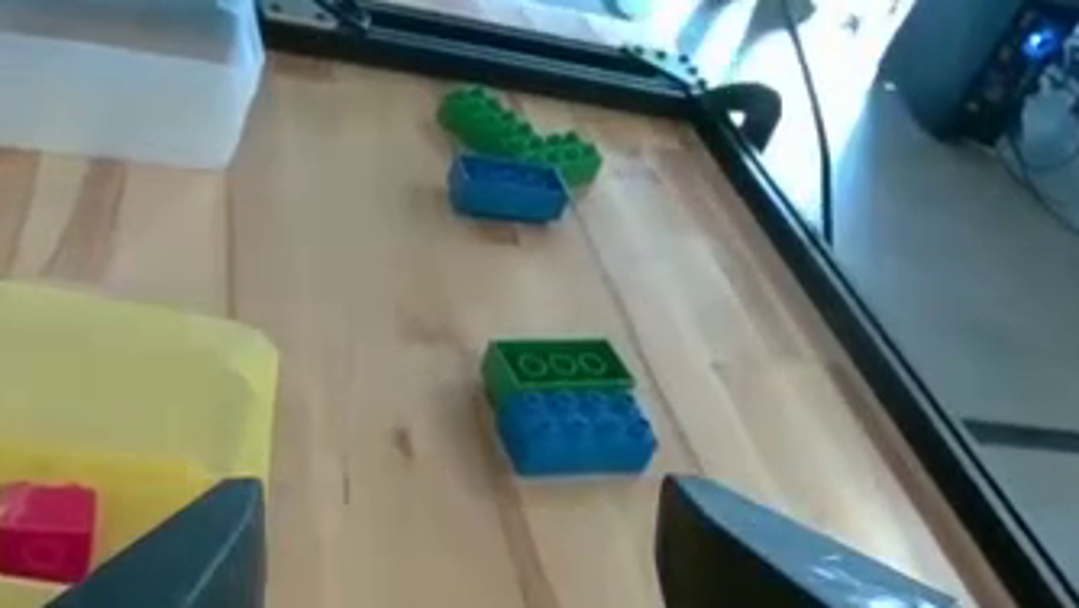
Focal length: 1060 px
Prompt: If the blue block at (576,431) is tapped gently on its right side as the camera sees it, so it shifts a bit, are the red block at (46,512) and the blue block at (576,431) further apart or closer together afterwards?
Response: Closer together.

Prompt: Which direction would be a mistaken instruction for sliding from the green two-by-four brick at (541,363) over to the red block at (46,512) in this image, right or left?
Response: Right.

Prompt: If detections are sorted by top-left-origin y in ascending order, which comes first, the green two-by-four brick at (541,363) or the red block at (46,512)?
Response: The green two-by-four brick.

Prompt: After rotating the image 180 degrees, would the red block at (46,512) be shown lower than the green two-by-four brick at (541,363)?
Response: No.

